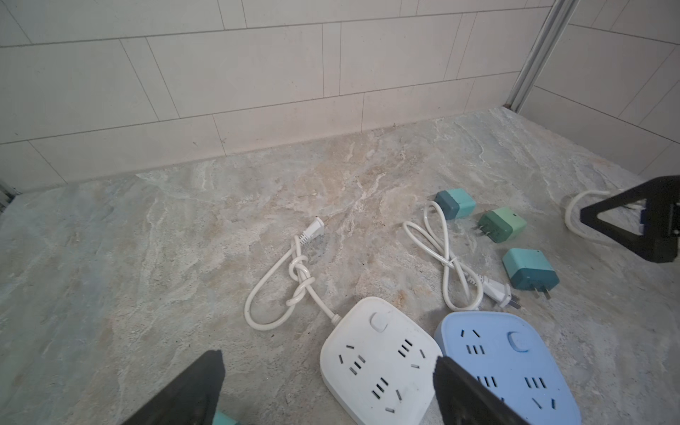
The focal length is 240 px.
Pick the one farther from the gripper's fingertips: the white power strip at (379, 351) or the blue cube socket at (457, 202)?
blue cube socket
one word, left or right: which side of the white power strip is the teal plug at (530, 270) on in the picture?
right
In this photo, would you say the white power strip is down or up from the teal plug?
down
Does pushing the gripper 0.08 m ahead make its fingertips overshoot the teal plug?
no
